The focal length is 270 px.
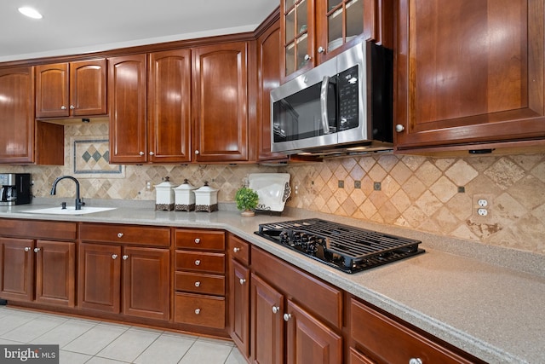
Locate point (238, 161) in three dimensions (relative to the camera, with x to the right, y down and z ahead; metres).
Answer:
(-0.29, -0.17, 2.28)

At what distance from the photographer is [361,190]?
5.54ft

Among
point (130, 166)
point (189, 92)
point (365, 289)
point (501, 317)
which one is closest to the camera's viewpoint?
point (501, 317)

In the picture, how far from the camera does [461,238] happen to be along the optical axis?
46.5 inches

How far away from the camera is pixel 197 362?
1.79m

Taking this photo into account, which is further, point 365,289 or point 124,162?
point 124,162

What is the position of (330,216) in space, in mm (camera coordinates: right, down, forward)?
(409, 245, 1880)

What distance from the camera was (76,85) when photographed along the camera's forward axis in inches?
103

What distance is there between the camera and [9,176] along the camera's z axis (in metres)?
2.85

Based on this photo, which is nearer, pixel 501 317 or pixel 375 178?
pixel 501 317

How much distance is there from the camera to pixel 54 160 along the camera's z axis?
9.64 feet

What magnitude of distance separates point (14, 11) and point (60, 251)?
1.96 m

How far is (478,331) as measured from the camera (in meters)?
0.60

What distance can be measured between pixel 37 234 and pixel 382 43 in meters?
3.00

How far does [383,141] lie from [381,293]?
62cm

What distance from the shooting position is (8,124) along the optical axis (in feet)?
9.11

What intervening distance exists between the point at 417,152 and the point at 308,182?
3.80 feet

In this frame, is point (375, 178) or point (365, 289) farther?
point (375, 178)

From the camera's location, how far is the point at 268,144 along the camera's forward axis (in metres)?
2.07

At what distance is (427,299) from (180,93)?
7.66 feet

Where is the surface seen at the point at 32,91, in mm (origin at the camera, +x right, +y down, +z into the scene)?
(-2412, -908, 2699)

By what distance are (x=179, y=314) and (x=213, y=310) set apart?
295mm

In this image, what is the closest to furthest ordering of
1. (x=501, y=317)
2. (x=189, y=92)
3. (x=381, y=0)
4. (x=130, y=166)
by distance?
(x=501, y=317), (x=381, y=0), (x=189, y=92), (x=130, y=166)
